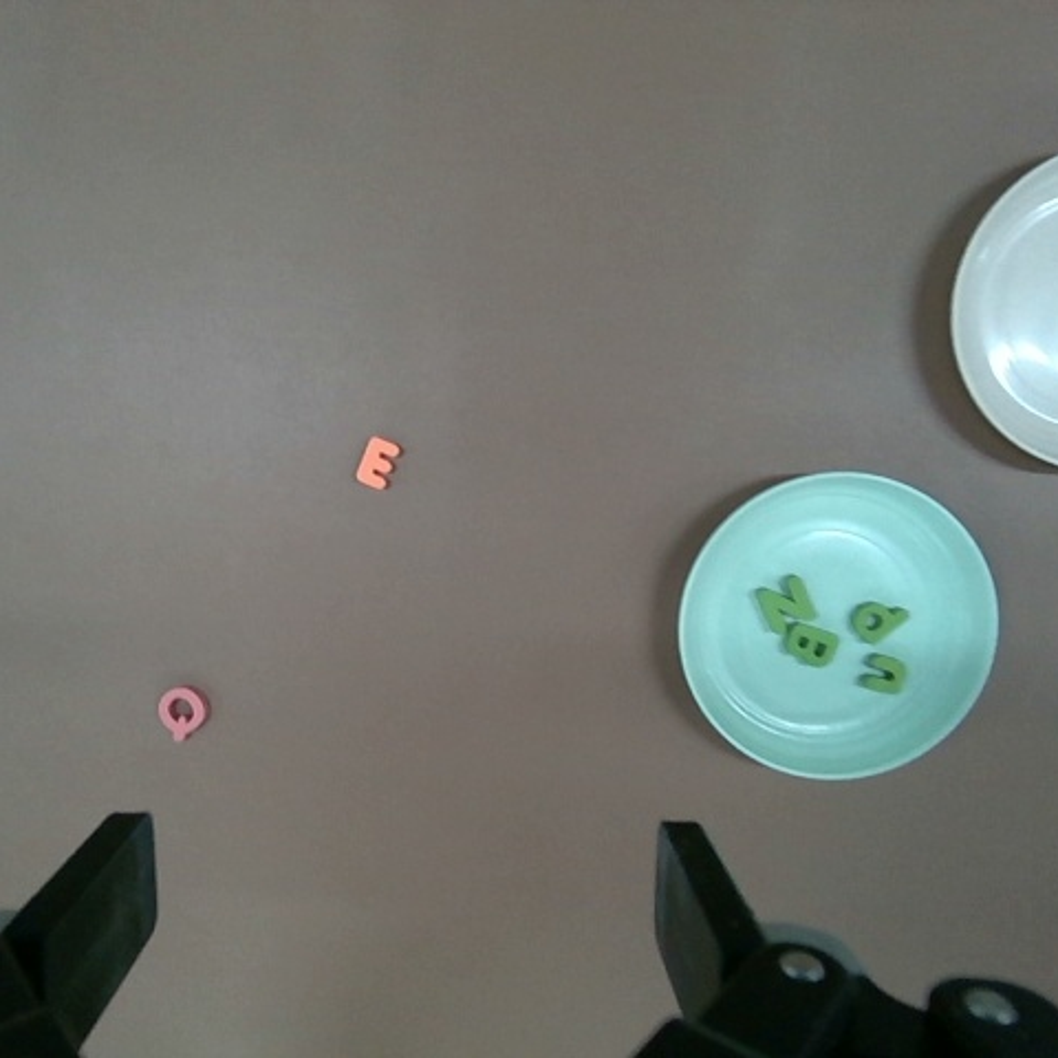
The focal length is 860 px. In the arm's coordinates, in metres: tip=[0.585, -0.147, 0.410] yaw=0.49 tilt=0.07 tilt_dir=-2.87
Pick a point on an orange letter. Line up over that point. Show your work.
Orange letter: pixel (378, 461)
Spot straight below the gripper: (487, 585)
Error right in the picture ≈ -0.071 m
Error up in the picture ≈ 0.084 m
Picture right, in the arm's axes = (cos(yaw), sin(yaw)) = (cos(0.49), sin(0.49)) = (0.882, 0.471)
Picture up, in the arm's axes = (-sin(yaw), cos(yaw)) = (-0.471, 0.882)
Move = error right · picture right + error up · picture up = -0.071 · (0.882, 0.471) + 0.084 · (-0.471, 0.882) = (-0.102, 0.041) m
New position = tip + move = (0.585, -0.147) + (-0.102, 0.041) = (0.483, -0.106) m
Distance to move = √((-0.102)² + 0.041²) = 0.110 m
Lined up before moving (within 0.02 m)? 0.110 ≥ 0.02, so no
